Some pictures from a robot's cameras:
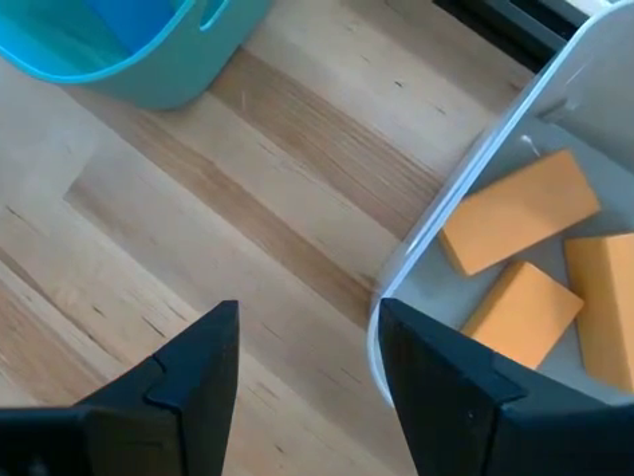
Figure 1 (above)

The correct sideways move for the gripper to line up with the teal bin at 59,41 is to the left.
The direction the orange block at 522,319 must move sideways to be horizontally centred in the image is left.
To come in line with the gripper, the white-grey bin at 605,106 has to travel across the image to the left.
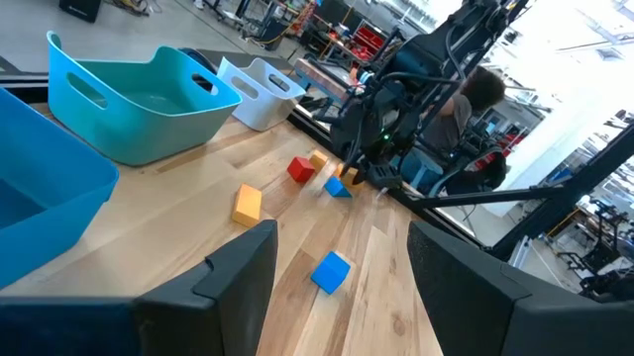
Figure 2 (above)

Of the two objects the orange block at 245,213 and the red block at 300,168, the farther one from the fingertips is the red block.
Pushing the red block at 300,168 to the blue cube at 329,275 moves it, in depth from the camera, closer
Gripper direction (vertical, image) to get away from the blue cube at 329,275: up.
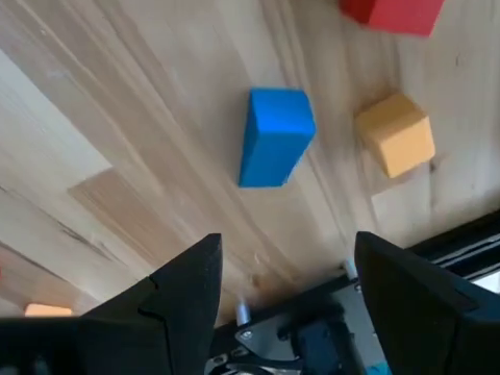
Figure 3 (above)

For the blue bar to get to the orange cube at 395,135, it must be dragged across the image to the right.
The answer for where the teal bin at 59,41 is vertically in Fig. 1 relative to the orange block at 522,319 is up.
